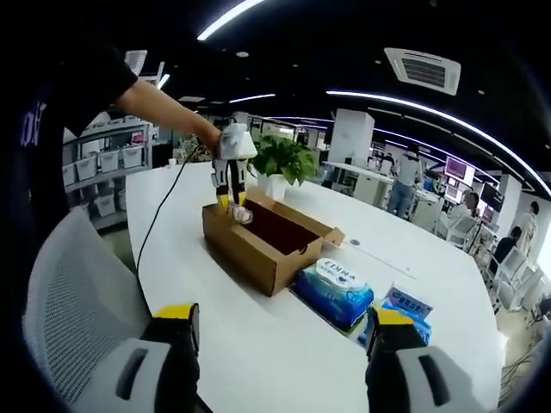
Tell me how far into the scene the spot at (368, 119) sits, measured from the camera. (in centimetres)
roughly 458.4 centimetres
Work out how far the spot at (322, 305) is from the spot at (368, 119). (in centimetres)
roughly 605.1 centimetres
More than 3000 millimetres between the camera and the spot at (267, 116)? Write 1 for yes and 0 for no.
1
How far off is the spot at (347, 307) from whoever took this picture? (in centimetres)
roughly 27.7 centimetres
